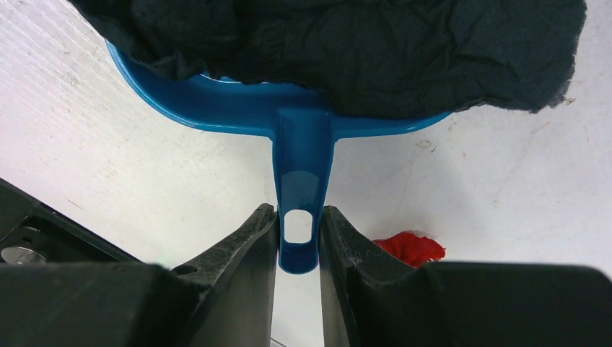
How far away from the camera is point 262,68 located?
92 millimetres

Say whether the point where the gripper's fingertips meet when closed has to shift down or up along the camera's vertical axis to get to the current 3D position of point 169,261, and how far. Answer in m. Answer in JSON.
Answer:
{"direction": "down", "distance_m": 0.048}

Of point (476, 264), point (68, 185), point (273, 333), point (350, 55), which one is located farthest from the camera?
point (273, 333)

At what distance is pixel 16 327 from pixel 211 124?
78 mm

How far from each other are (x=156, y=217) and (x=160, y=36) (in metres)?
0.152

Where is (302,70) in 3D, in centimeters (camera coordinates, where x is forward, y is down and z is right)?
(9.2, -3.0, 0.0)

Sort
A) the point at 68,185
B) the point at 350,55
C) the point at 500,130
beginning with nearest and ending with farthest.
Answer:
the point at 350,55
the point at 500,130
the point at 68,185

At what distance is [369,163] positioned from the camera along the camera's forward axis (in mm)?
177

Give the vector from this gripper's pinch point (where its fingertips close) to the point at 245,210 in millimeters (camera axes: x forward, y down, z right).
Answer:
(52, 6, -35)

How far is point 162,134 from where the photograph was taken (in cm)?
16.6

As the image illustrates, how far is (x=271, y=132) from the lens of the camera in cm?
10.6

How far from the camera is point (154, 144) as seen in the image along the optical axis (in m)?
0.171

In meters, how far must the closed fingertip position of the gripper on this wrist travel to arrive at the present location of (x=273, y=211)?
0.018

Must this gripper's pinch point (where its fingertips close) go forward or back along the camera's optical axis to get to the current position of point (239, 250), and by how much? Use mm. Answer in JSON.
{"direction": "back", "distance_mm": 60}

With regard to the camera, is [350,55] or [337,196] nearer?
[350,55]

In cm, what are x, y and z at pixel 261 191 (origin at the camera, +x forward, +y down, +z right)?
(19.1, 1.1, -2.6)

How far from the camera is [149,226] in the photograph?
0.211 m

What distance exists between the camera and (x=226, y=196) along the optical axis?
19.4 cm

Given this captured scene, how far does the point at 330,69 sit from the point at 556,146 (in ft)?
0.503

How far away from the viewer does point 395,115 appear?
9.7cm

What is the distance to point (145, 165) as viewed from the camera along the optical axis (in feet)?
0.588

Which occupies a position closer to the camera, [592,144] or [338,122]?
[338,122]

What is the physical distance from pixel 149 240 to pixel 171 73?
0.167 m

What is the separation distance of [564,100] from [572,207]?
85 mm

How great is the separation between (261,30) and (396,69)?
0.129ft

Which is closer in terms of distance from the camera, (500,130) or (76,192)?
(500,130)

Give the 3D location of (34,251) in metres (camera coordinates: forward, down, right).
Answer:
(0.224, 0.057, -0.195)
